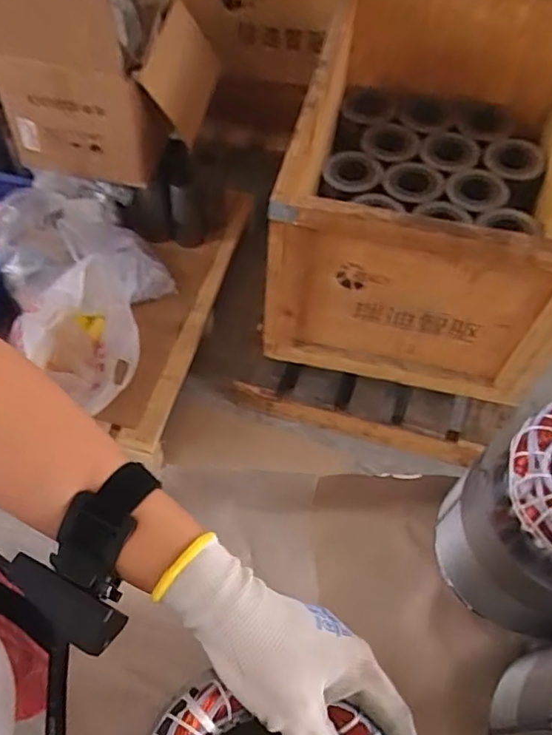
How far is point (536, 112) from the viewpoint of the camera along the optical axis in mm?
1985

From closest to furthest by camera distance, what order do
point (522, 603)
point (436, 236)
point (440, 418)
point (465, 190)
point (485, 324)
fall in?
1. point (522, 603)
2. point (436, 236)
3. point (485, 324)
4. point (440, 418)
5. point (465, 190)

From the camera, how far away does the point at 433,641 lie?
1.540 feet

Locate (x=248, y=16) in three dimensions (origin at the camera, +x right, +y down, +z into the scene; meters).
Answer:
(-0.094, -0.925, 1.955)

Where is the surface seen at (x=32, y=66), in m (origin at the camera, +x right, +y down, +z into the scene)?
(-0.570, -0.641, 1.510)

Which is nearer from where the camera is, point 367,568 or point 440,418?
point 367,568

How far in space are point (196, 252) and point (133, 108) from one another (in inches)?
16.62

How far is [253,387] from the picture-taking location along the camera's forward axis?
5.164 feet

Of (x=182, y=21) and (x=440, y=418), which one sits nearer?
(x=440, y=418)

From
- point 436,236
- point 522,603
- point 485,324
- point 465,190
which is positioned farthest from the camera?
point 465,190

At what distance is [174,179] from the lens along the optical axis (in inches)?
67.33

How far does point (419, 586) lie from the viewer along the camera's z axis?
0.498 m

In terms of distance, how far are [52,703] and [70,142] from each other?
151.2cm

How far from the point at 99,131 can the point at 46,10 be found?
251mm

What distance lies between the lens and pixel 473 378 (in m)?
1.391

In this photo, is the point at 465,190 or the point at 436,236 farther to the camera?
the point at 465,190

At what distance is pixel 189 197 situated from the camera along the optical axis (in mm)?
1748

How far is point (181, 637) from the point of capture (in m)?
0.448

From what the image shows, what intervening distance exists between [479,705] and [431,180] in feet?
4.681

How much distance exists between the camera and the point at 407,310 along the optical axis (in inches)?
51.55

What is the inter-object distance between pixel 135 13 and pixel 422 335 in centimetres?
108.4

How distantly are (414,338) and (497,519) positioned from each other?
96.5 cm

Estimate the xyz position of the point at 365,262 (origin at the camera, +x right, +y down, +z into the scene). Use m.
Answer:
(0.169, -0.170, 1.228)
